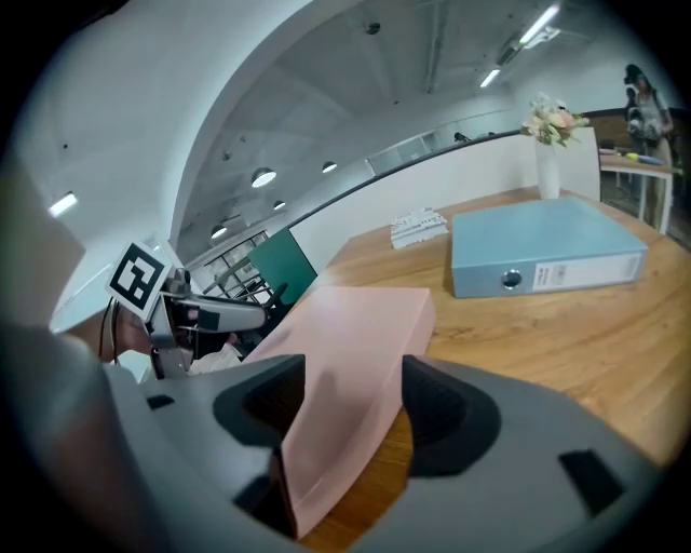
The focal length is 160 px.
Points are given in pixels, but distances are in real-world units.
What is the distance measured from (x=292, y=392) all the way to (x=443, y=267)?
1.086ft

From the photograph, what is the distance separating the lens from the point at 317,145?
4828mm

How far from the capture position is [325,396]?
5.05 inches

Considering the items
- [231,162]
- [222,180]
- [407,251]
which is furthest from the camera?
[222,180]

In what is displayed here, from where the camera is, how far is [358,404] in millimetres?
111

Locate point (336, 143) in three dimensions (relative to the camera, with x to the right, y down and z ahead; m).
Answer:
(-0.589, -4.559, 4.749)

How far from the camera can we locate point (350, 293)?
0.272 m

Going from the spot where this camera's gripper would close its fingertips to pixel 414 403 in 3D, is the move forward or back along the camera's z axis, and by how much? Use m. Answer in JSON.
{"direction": "back", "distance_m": 0.035}

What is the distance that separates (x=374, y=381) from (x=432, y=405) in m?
0.077

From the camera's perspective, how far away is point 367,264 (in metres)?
0.488

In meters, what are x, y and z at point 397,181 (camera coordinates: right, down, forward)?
(0.196, -0.404, 0.645)

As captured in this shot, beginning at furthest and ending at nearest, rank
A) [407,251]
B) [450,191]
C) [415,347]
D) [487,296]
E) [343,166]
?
1. [343,166]
2. [450,191]
3. [407,251]
4. [487,296]
5. [415,347]

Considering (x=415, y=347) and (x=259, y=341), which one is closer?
(x=415, y=347)

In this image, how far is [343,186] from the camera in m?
5.733

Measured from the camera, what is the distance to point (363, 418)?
0.327 feet

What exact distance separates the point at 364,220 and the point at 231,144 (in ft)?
12.931

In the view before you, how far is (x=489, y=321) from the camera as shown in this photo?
16.9cm

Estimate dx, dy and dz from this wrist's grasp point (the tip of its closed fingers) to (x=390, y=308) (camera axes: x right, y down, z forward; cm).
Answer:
(5.3, -1.0, 9.0)

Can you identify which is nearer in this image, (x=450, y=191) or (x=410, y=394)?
(x=410, y=394)

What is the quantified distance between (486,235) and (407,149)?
6.332 metres

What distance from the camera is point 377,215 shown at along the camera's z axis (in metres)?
0.762

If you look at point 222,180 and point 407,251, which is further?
point 222,180

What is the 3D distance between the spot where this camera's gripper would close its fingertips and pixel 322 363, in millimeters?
81

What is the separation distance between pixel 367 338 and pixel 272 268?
1265 millimetres

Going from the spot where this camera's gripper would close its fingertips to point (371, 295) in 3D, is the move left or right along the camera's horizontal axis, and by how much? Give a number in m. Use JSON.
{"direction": "right", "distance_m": 0.035}

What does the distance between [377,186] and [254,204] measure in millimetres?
6138

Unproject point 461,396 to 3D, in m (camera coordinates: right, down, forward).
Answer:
(0.039, 0.044, 0.043)
